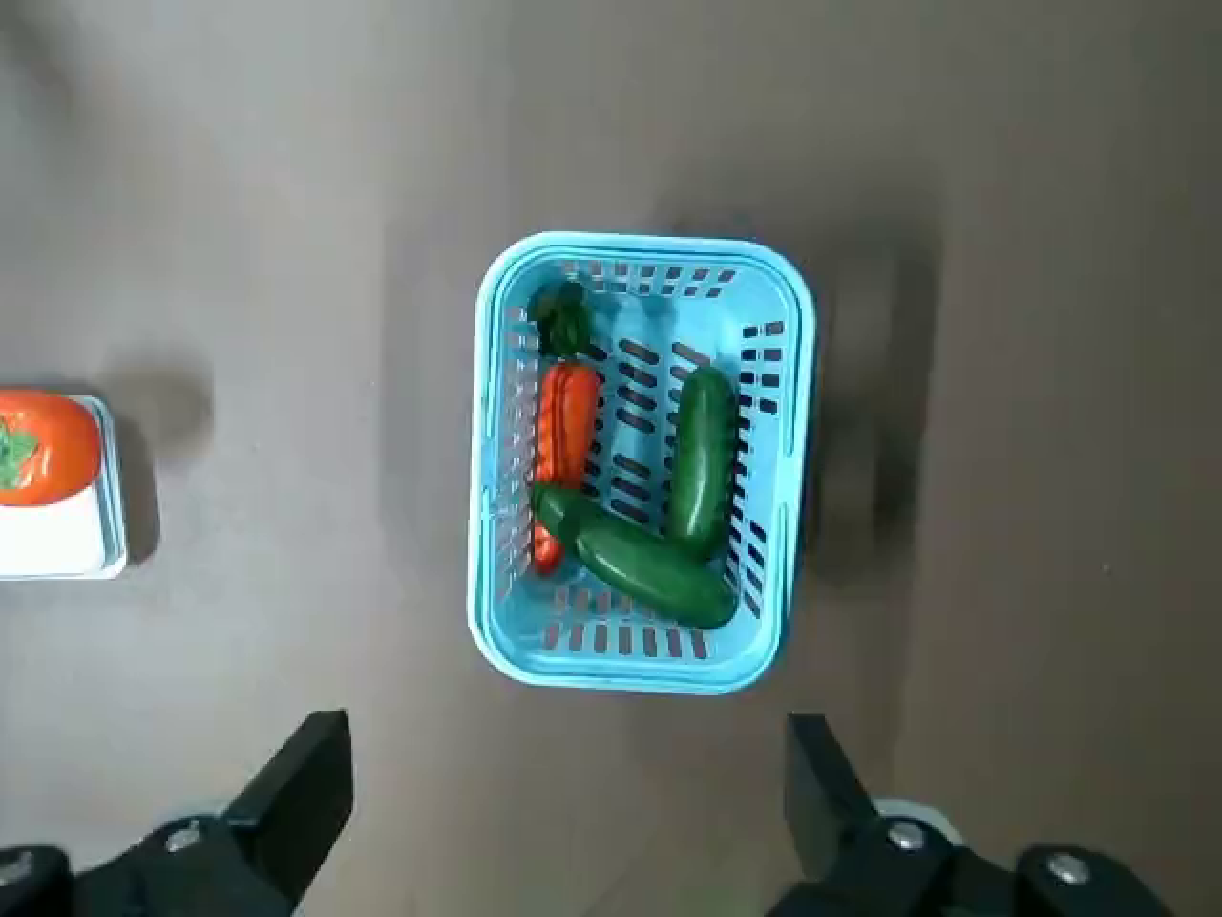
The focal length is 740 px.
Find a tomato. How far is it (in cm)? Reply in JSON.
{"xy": [48, 434], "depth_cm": 50.9}
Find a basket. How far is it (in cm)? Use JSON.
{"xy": [676, 304], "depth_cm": 57.1}
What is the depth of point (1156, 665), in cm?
61.4
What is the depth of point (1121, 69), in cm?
55.2
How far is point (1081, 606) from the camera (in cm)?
60.8
